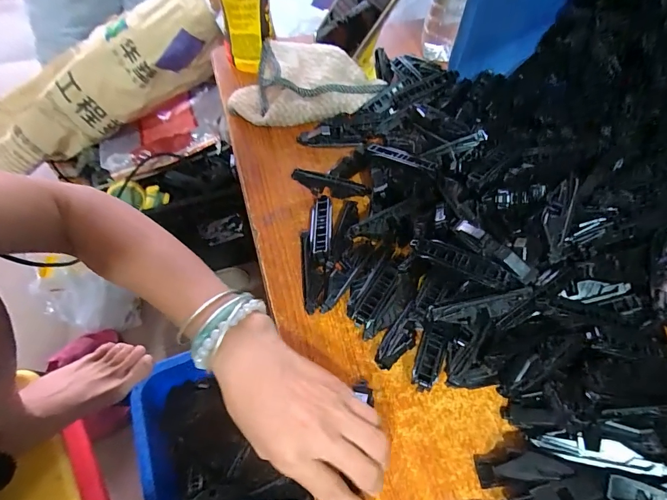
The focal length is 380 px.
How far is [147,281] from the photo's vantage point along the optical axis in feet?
0.969

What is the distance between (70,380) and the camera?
1.571 ft

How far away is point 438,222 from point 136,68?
657 millimetres

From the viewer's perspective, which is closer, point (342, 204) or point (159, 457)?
point (342, 204)

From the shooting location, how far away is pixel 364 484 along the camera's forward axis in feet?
0.753

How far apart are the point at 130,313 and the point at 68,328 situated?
5.18 inches

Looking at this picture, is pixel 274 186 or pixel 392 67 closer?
pixel 274 186

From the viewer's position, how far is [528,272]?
29.6 centimetres

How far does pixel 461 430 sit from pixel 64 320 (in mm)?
883

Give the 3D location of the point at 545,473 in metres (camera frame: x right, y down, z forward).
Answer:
(0.142, 0.150, 0.253)

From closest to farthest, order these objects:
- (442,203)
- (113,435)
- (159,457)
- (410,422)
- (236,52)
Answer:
1. (410,422)
2. (442,203)
3. (236,52)
4. (159,457)
5. (113,435)

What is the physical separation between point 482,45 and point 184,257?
1.487 ft

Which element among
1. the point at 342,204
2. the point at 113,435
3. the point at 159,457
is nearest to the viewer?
the point at 342,204

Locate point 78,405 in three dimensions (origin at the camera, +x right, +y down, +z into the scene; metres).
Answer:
(-0.313, 0.191, 0.464)

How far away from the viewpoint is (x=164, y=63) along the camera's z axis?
0.686 metres

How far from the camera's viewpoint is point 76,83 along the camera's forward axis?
72.3 centimetres

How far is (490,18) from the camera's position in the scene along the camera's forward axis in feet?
1.500

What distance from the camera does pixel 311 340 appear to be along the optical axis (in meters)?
0.323

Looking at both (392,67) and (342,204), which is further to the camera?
(392,67)

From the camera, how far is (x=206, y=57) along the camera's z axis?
0.712 meters

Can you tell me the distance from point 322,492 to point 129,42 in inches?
30.60

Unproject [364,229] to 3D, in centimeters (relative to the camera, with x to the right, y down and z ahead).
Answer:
(2.8, -1.9, 34.3)

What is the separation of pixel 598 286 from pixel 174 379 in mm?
658
